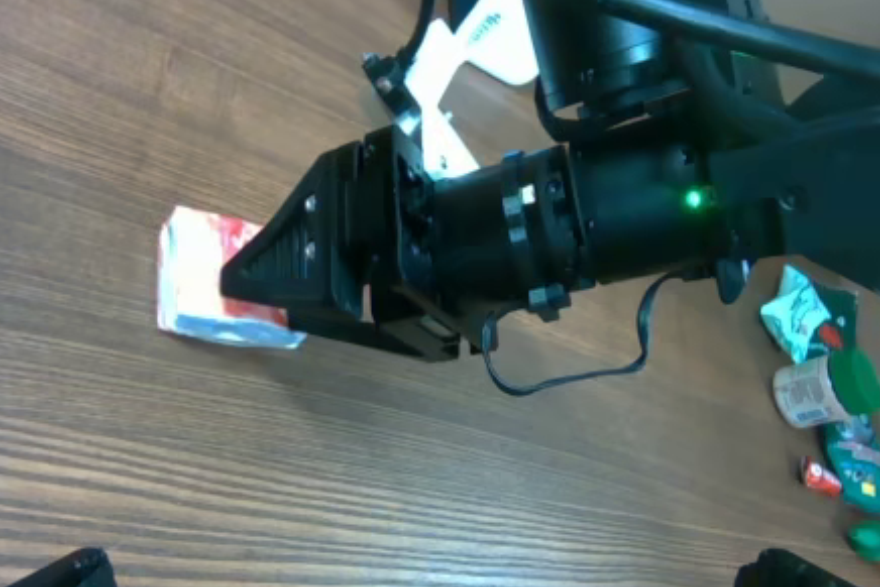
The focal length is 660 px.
| the bottle located at 828,390 width across | 6.5 cm |
| measured depth of the bottle located at 828,390 | 65.3 cm |
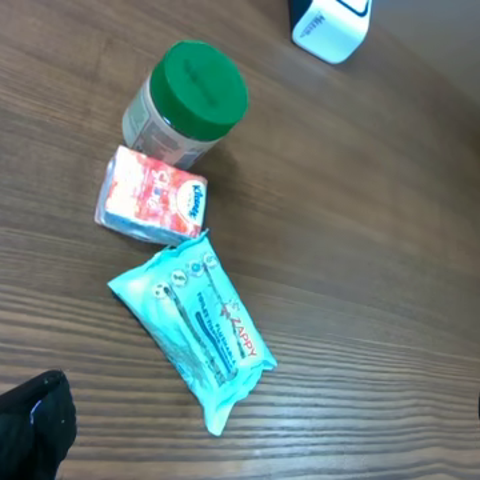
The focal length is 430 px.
| the red-and-white packet located at 151,207 width across | 7.1 cm |
| measured depth of the teal wipes pack | 29.2 cm |
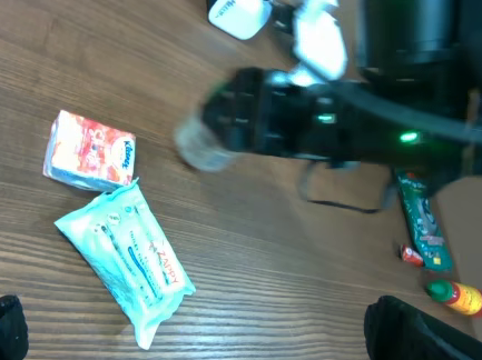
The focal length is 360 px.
| measured depth of the red-and-white packet located at 90,155 | 30.4 cm |
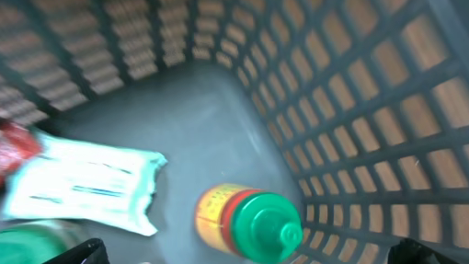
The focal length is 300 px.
| measured depth of the green plastic lid located at 266,225 | 15.9 cm |
